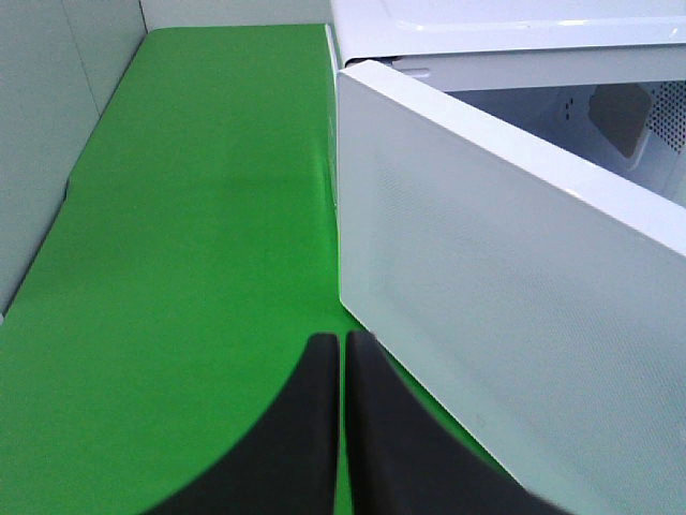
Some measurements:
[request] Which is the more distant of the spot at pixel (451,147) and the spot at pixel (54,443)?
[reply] the spot at pixel (54,443)
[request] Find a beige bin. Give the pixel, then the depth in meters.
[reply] beige bin not visible
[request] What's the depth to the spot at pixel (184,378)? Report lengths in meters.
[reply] about 0.489 metres
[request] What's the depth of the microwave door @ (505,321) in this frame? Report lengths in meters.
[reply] about 0.337 metres
